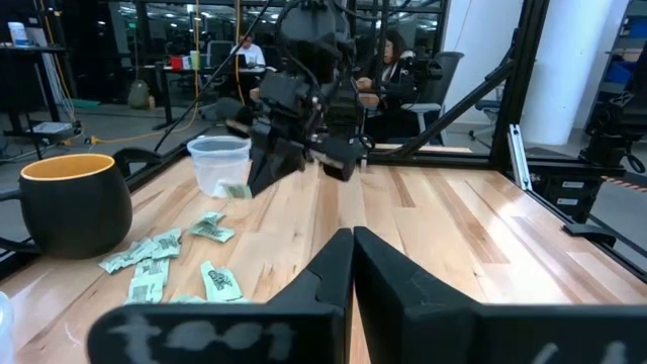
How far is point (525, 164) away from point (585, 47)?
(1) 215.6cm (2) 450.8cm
(2)
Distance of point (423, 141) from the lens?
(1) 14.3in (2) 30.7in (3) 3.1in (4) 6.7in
(2)
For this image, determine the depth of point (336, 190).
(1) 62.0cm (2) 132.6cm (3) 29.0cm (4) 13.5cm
(1)
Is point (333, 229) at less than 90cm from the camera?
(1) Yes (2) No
(1)
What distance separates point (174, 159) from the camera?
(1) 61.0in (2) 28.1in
(2)
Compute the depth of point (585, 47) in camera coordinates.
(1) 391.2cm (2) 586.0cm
(1)
